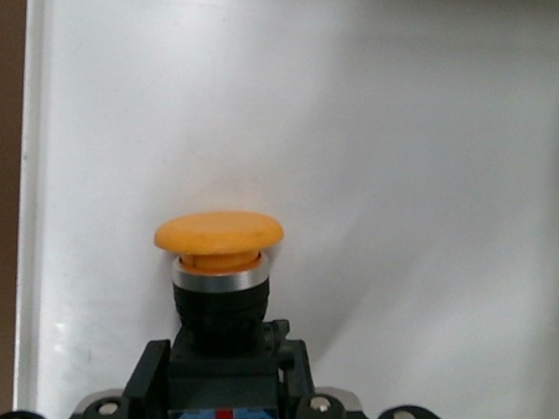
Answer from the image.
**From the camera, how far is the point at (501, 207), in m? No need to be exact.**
roughly 0.18 m

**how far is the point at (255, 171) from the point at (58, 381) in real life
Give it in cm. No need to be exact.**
roughly 11 cm

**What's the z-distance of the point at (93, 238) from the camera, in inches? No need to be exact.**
roughly 7 in

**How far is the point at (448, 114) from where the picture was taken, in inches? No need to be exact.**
roughly 7 in

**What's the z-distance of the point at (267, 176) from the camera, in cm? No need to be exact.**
roughly 17 cm

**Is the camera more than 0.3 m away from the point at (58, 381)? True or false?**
false

